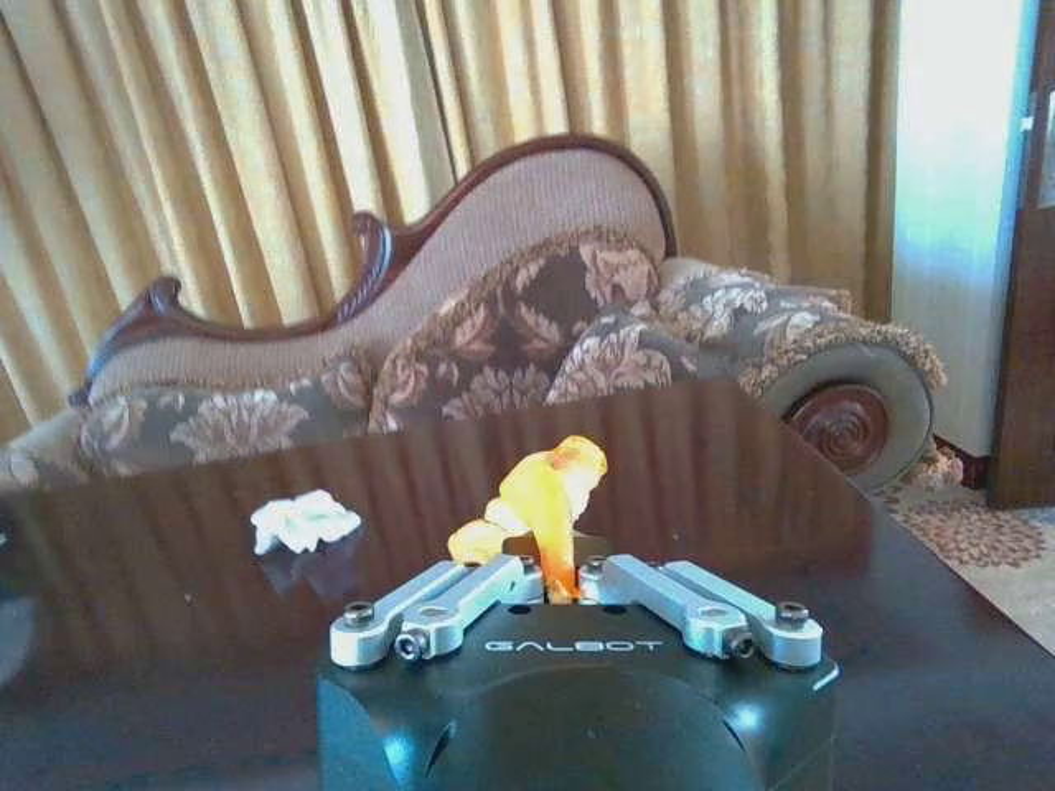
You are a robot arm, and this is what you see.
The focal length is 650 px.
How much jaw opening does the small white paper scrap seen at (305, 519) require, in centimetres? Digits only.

3.9

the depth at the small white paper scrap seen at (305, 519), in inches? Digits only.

17.6

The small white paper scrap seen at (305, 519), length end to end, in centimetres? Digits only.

6.8

